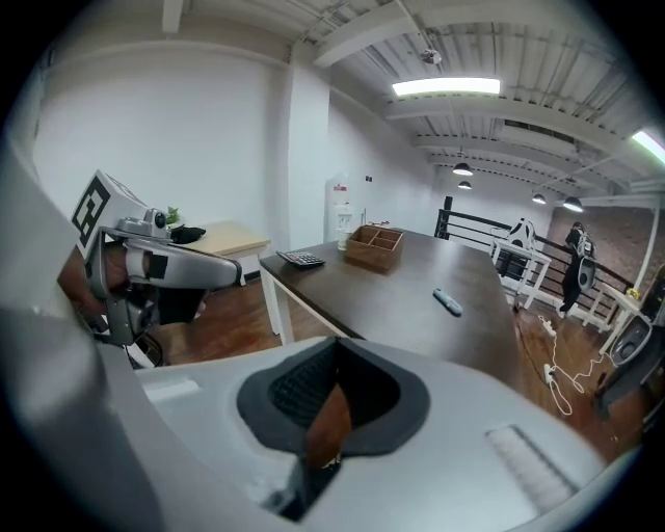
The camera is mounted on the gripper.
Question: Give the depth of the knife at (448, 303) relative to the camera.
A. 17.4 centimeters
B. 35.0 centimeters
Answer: B. 35.0 centimeters

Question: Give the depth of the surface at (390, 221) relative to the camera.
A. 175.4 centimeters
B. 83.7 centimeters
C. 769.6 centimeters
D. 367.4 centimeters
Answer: D. 367.4 centimeters

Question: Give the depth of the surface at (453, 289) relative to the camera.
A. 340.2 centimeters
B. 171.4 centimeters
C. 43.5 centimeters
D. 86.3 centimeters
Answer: C. 43.5 centimeters

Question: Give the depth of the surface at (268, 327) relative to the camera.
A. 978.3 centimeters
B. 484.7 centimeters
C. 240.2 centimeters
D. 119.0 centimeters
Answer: D. 119.0 centimeters

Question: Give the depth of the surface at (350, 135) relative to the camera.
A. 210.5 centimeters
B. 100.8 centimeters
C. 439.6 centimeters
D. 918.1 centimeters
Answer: A. 210.5 centimeters

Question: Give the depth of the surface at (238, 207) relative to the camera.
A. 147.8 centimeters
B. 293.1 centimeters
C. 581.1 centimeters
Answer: A. 147.8 centimeters

